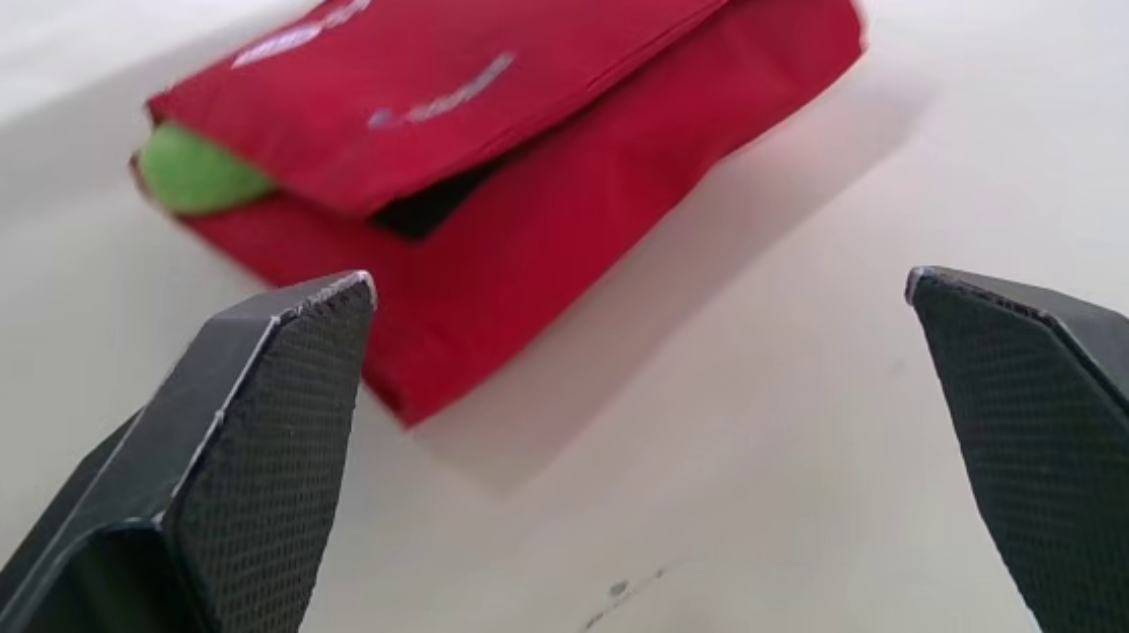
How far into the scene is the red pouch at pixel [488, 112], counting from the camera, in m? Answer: ~0.193 m
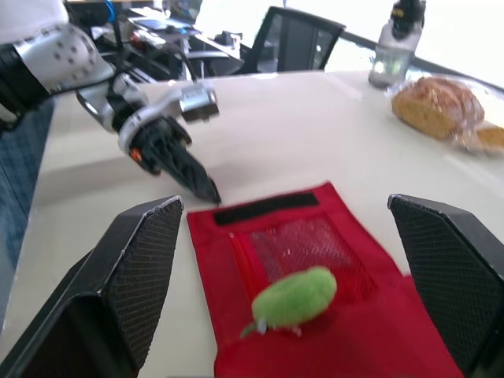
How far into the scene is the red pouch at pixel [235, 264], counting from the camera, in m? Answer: ~0.280 m
